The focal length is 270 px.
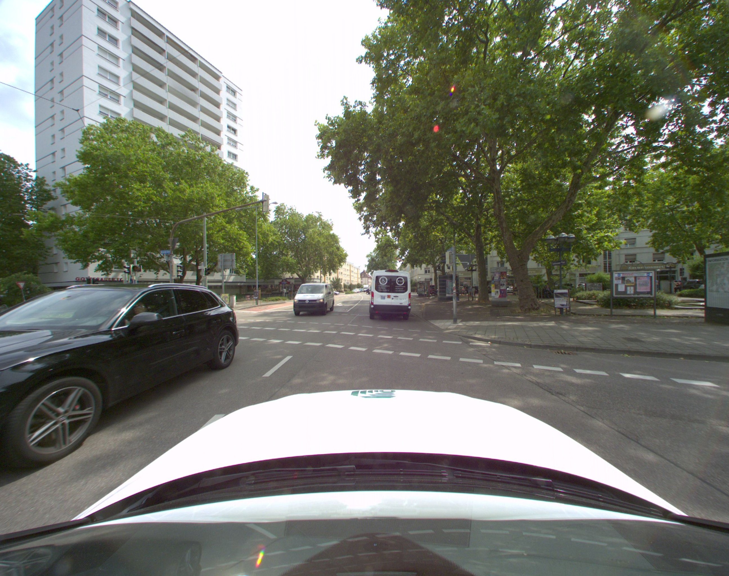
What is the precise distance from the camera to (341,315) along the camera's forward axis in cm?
1598

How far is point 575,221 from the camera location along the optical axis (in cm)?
1968

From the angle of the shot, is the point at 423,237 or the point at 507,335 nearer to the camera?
the point at 507,335

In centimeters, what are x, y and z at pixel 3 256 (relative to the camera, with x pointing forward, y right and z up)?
(3553, -4772, 389)

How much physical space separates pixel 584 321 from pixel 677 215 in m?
8.26

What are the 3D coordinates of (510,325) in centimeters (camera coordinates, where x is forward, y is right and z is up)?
(1040, 535, -148)

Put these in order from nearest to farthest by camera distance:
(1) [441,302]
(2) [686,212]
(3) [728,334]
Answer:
(3) [728,334], (2) [686,212], (1) [441,302]

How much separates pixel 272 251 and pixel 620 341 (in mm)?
56501

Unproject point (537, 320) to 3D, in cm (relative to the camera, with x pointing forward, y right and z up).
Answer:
(1147, 705, -142)

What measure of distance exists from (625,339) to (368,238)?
2200 cm

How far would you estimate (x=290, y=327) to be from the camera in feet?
35.6

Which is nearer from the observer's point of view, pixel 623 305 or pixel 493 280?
pixel 623 305

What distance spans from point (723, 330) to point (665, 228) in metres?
34.8

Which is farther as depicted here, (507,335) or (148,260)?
(148,260)

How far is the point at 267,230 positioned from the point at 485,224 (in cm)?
2835

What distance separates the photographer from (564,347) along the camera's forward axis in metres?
7.05

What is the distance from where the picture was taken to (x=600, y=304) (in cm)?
1627

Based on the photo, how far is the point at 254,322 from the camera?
13.1m

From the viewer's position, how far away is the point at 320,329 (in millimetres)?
10352

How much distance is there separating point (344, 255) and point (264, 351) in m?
50.9

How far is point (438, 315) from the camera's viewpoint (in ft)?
49.7

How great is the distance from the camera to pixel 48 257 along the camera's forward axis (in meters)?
42.5

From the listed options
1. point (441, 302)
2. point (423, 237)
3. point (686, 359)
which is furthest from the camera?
point (423, 237)
